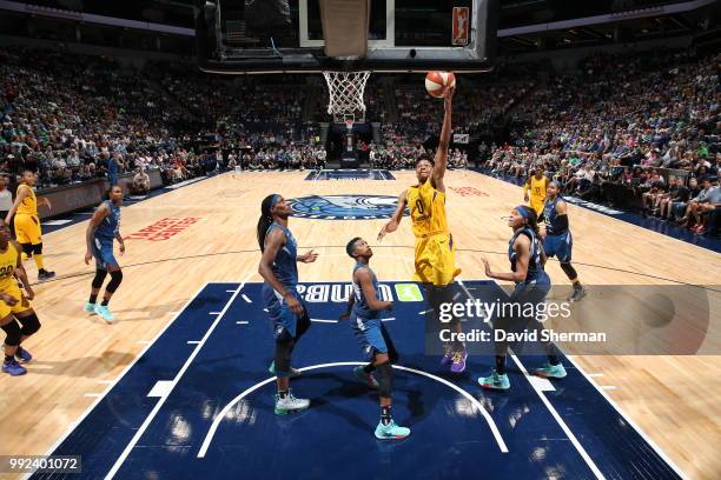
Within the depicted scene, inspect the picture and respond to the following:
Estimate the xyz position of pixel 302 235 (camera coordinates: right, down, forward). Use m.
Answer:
(-1.41, -0.10, 12.45)

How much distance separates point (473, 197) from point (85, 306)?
14.6 metres

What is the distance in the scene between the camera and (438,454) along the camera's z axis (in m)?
4.09

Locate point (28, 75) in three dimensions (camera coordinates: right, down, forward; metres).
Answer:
(-17.42, -8.64, 27.08)

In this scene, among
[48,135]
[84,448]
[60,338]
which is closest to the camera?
[84,448]

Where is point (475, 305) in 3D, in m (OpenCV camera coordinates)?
(1.70, 0.97, 7.65)

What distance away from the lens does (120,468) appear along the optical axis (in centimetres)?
394

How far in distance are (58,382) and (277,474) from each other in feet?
9.72

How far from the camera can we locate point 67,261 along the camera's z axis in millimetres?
10125

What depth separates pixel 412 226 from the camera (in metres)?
5.53

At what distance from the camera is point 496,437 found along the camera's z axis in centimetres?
433

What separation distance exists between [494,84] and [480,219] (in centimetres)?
2922

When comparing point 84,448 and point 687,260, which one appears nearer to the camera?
point 84,448

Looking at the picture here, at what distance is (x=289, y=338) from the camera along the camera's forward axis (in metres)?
4.52

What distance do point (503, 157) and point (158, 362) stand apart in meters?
26.7

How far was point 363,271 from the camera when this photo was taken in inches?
169

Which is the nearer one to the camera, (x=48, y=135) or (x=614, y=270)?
(x=614, y=270)

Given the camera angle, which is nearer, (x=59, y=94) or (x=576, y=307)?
(x=576, y=307)

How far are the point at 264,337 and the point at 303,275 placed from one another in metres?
2.70

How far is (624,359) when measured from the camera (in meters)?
5.89

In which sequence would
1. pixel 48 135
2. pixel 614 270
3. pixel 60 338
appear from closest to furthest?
pixel 60 338, pixel 614 270, pixel 48 135

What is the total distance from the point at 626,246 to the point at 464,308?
5834 millimetres

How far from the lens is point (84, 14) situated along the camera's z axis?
32.0 m
